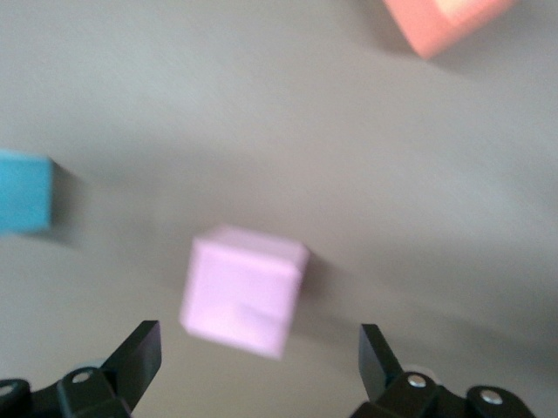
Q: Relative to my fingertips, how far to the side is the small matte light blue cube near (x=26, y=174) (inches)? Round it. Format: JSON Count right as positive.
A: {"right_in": -7}
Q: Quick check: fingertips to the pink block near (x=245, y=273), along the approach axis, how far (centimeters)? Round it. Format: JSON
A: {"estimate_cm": 4}
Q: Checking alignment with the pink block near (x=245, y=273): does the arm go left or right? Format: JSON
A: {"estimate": "left"}
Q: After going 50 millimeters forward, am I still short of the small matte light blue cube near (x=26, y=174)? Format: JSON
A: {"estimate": true}
